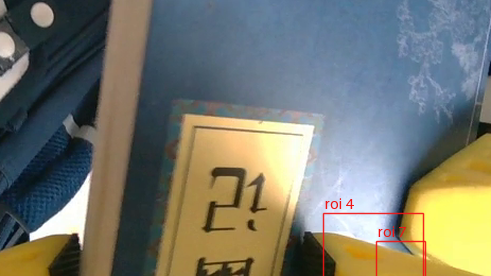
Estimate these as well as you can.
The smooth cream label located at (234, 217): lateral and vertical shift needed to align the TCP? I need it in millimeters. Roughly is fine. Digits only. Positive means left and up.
-8, 17
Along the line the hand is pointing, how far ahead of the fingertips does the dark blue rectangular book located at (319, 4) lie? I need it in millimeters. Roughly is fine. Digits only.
11
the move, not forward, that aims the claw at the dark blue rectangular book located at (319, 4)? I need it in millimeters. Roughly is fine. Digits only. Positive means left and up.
-24, 54
